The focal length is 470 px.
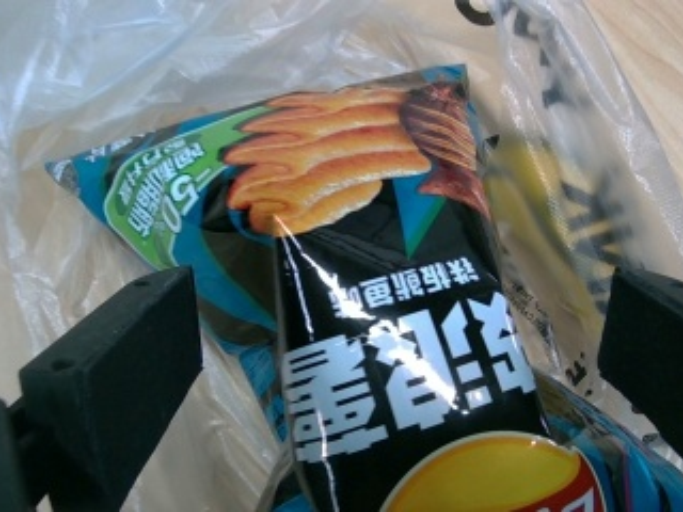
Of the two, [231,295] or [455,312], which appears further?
[231,295]

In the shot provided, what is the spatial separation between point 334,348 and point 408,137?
6.7cm

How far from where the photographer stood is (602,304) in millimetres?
187

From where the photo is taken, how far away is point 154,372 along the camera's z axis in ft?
0.262

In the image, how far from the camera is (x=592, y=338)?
19.7 cm

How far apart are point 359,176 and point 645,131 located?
10.8cm

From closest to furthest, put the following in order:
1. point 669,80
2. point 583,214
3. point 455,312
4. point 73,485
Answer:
point 73,485 < point 455,312 < point 583,214 < point 669,80

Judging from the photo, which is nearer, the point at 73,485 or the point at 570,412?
the point at 73,485

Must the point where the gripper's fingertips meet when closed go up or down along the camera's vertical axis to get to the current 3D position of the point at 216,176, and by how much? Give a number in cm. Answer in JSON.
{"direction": "up", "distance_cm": 2.7}

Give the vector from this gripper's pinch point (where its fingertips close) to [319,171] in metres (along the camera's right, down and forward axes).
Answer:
(-0.019, -0.027, 0.005)

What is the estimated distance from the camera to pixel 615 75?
6.14 inches

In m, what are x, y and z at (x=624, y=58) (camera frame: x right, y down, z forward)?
(0.157, -0.110, 0.250)

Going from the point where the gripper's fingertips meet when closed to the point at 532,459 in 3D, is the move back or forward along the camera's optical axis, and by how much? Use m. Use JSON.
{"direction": "back", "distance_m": 0.018}

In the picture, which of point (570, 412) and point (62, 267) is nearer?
point (570, 412)

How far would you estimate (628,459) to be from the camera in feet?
0.380

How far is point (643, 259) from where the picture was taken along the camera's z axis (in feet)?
0.552

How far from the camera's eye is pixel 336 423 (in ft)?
0.310

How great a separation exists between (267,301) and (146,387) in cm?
6.4

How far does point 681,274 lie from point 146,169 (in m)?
0.176

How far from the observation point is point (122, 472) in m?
0.070

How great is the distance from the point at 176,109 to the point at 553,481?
0.524 feet

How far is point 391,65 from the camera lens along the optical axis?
8.57 inches

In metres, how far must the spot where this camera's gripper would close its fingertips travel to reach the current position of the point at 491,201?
0.121

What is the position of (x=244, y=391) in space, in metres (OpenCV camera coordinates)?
(-0.040, 0.056, 0.195)

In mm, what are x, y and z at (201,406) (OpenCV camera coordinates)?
(-57, 62, 192)

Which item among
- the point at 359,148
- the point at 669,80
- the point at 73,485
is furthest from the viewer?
the point at 669,80
